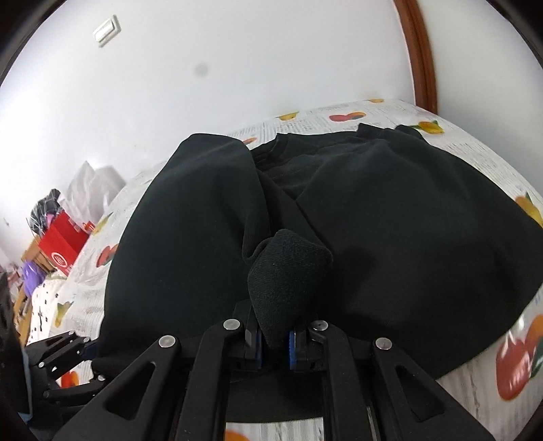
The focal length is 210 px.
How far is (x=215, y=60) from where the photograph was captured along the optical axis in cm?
38.3

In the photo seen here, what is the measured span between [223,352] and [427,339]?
99mm

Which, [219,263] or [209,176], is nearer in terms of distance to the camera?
[219,263]

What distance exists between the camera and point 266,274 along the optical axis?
8.8cm

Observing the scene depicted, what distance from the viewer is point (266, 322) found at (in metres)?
0.078

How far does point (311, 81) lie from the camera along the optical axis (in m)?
0.445

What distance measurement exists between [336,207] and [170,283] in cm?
12.3

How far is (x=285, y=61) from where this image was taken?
404mm

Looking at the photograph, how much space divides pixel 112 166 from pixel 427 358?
0.837 meters

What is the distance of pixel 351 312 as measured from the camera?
0.327 ft

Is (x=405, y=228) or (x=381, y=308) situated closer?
(x=381, y=308)

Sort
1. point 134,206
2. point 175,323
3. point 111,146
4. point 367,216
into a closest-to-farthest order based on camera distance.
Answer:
point 175,323 < point 367,216 < point 134,206 < point 111,146

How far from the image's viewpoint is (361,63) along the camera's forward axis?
1.314ft

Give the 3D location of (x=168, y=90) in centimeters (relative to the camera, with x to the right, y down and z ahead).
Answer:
(-29.0, -38.5, 41.5)

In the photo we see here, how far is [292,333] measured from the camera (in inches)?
3.01

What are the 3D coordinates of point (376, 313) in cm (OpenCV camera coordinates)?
(5.4, 4.3, 9.5)

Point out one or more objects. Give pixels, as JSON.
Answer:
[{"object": "light switch", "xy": [107, 30]}, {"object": "red box", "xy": [62, 249]}]

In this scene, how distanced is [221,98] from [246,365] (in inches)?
22.83
